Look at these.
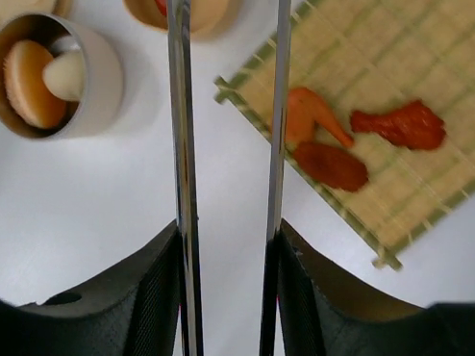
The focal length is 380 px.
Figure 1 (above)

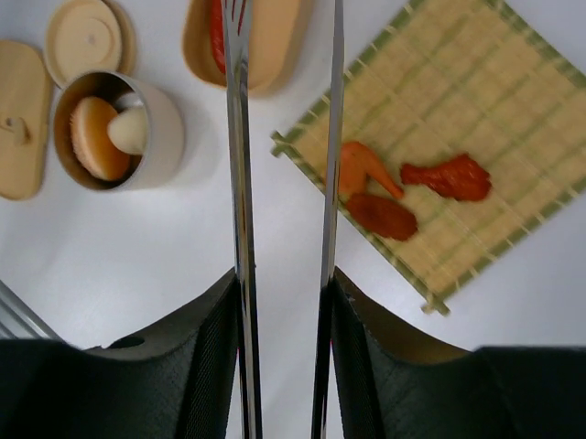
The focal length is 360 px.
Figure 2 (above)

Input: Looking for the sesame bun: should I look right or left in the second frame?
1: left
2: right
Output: 1
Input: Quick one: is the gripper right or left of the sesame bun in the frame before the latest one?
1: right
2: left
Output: 1
